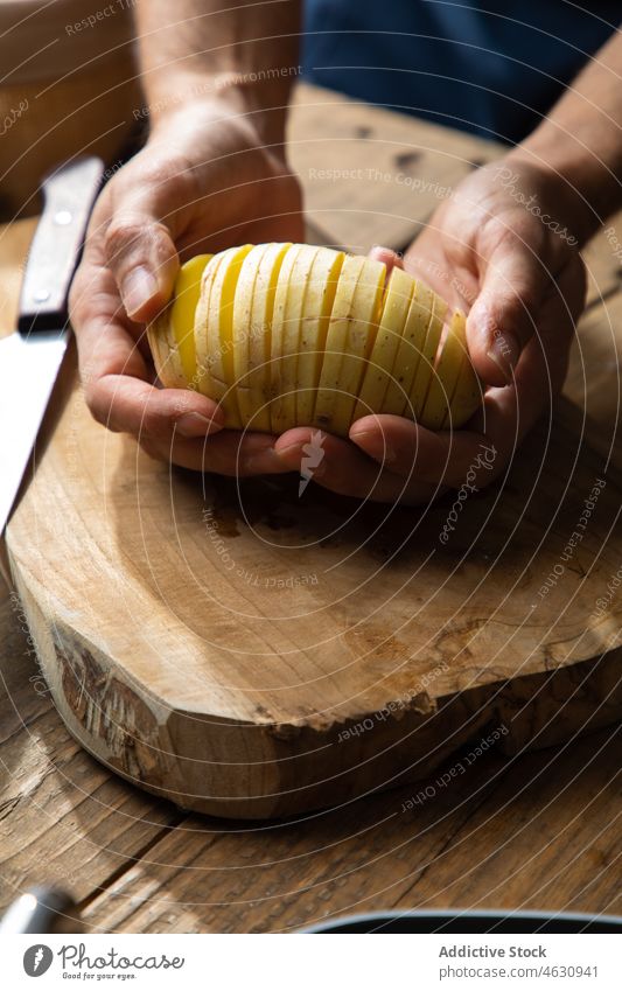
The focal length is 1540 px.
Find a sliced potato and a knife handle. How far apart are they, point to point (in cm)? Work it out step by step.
Sliced potato: at (313, 341), depth ~ 52.0 cm
Knife handle: at (57, 243), depth ~ 63.8 cm
Difference across the image ~ 11.8 cm
Depth difference = 63.8 - 52.0 = 11.8 cm
Total distance = sqrt(difference across the image**2 + depth difference**2) = sqrt(11.8**2 + 11.8**2) = 16.7 cm
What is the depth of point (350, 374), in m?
0.523
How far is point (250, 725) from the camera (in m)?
0.477
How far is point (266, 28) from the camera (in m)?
0.692
